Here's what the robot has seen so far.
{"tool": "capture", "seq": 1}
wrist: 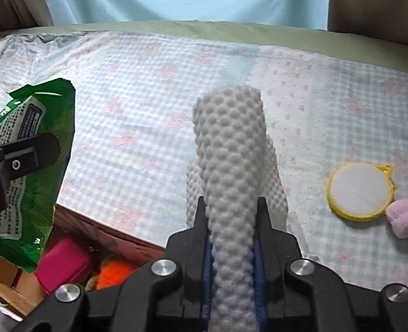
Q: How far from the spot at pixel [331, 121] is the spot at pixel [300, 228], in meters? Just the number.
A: 0.224
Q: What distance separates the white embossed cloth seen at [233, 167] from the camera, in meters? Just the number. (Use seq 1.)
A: 0.103
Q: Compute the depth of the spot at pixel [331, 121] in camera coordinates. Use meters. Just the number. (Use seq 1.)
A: 0.550
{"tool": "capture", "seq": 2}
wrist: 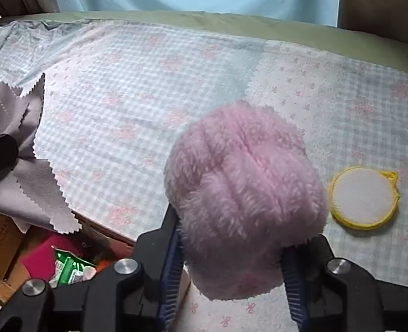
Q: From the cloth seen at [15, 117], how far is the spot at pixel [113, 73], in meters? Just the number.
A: 0.591
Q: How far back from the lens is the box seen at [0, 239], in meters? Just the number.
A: 0.435
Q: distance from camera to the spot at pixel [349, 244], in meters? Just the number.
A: 0.407
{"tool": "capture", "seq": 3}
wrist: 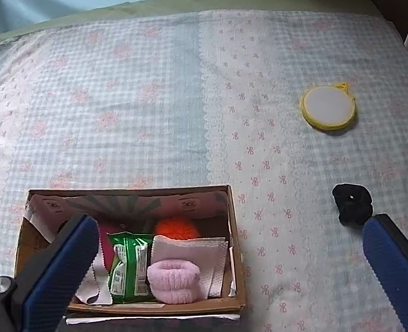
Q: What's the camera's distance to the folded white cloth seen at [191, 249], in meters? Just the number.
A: 0.431
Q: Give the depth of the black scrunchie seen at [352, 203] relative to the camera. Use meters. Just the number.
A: 0.448
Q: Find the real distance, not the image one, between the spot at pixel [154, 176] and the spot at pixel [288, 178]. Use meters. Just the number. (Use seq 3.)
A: 0.233
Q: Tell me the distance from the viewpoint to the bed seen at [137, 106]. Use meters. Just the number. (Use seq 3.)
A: 0.630
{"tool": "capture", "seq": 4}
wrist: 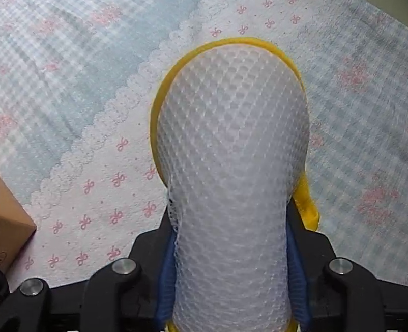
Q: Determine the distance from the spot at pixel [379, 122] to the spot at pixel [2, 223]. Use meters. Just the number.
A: 0.430
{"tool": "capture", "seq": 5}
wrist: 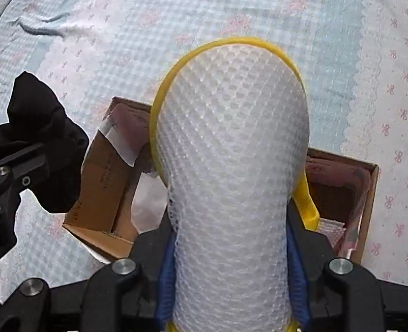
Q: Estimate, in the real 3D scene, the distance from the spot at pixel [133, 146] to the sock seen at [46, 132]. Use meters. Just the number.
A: 0.281
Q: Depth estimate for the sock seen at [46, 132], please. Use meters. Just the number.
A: 0.144
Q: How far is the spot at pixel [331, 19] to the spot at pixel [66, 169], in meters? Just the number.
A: 0.440
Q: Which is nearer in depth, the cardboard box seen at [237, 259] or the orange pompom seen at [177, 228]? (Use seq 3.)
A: cardboard box
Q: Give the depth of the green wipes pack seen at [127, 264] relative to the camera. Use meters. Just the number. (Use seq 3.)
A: 0.411
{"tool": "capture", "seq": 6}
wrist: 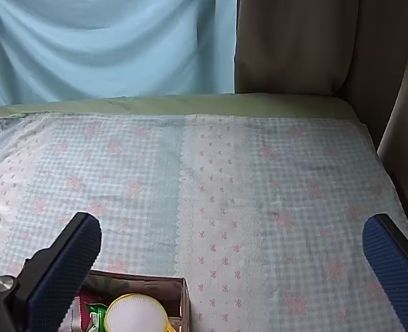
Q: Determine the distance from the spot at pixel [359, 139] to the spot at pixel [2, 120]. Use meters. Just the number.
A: 1.204
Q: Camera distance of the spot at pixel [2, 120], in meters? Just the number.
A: 0.972
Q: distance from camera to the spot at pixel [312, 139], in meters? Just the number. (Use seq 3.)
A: 0.551
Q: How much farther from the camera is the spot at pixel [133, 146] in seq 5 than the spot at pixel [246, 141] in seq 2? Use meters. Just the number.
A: 0.326
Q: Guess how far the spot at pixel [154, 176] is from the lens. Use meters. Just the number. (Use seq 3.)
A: 0.552
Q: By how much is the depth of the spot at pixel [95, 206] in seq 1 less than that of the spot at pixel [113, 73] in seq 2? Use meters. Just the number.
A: 0.172
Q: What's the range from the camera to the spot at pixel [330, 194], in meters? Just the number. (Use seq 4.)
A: 0.307
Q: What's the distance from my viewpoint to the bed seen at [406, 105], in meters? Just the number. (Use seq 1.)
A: 0.530
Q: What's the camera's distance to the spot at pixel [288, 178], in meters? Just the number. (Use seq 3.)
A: 0.523
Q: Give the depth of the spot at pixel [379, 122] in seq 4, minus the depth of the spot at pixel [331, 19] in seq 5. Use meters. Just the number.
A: -0.098
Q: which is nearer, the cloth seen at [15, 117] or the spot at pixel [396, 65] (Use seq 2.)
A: cloth seen at [15, 117]
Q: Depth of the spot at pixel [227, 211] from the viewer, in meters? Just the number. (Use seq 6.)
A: 0.704
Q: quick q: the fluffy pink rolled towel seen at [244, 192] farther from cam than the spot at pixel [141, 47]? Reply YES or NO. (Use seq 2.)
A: NO
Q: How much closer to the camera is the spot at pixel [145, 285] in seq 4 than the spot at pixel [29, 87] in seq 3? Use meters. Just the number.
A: 0.617
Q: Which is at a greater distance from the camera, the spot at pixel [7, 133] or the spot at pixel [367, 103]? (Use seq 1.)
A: spot at pixel [367, 103]
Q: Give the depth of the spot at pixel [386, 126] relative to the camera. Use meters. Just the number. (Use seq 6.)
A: 0.984
